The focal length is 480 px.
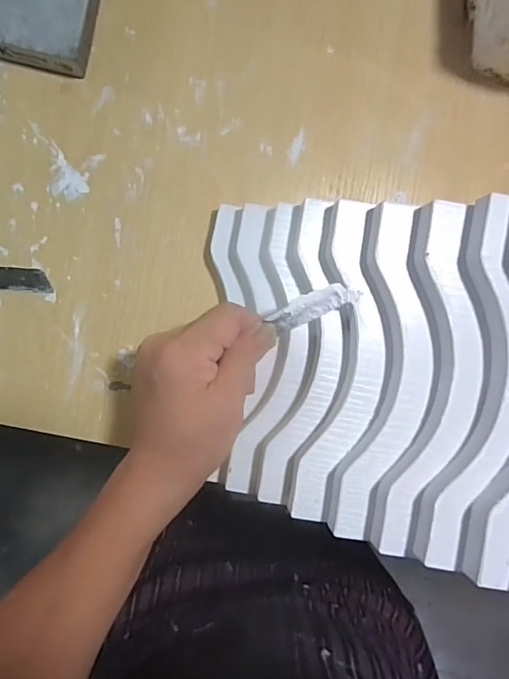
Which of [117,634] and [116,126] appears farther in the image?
[117,634]

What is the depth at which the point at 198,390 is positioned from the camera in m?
0.26

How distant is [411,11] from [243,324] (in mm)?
289

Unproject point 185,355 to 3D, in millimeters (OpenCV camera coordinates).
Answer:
(-37, 8, 258)

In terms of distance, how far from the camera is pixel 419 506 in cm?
26.8

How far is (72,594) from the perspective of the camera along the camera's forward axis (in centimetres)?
26.8

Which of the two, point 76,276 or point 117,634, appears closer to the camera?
point 76,276

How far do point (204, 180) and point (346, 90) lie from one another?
0.13 metres

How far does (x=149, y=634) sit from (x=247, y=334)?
292mm

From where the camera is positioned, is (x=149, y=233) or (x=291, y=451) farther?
(x=149, y=233)

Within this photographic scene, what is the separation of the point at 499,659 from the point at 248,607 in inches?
53.97

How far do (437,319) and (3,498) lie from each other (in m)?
1.29

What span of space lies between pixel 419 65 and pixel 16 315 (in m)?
0.36

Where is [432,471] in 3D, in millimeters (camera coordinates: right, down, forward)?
(97, 72, 271)

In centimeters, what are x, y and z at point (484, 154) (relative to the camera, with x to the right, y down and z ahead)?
(17.9, -14.6, 38.5)

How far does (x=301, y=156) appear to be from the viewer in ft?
1.20

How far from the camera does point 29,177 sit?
1.135 feet

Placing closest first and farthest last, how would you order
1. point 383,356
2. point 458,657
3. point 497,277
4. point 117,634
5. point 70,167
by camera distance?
point 497,277, point 383,356, point 70,167, point 117,634, point 458,657

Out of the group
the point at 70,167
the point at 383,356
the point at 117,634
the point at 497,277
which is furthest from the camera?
the point at 117,634

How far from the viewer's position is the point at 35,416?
34.9 cm

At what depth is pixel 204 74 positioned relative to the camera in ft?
1.17

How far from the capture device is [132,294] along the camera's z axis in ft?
1.17

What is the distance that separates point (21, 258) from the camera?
0.34 metres
